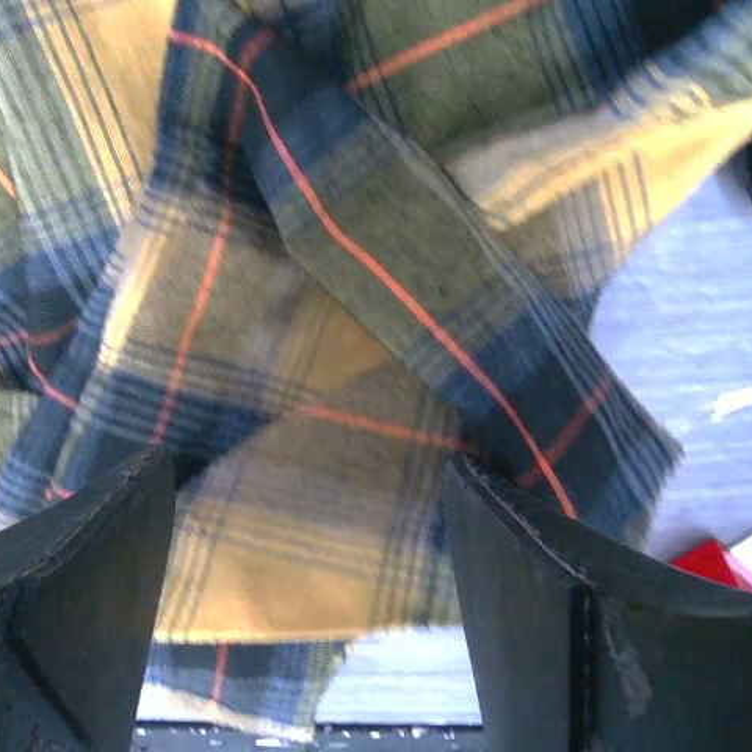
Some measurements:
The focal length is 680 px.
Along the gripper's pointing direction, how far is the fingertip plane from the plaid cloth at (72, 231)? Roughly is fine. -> 5 cm
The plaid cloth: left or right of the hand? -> left
